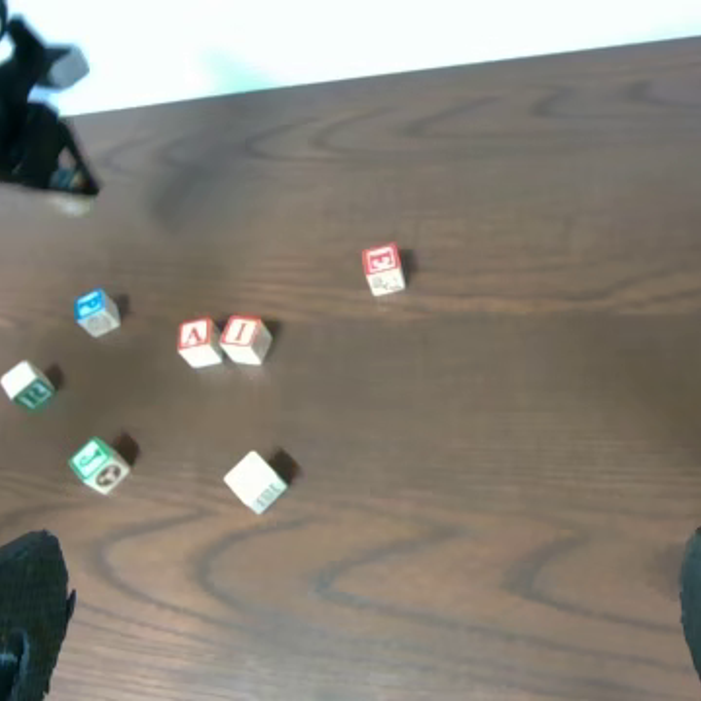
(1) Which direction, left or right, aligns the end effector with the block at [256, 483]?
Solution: Left
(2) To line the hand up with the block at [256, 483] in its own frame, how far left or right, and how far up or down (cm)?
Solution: Left: 8.3 cm / down: 21.7 cm
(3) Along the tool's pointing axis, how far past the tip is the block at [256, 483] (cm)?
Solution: About 31.5 cm
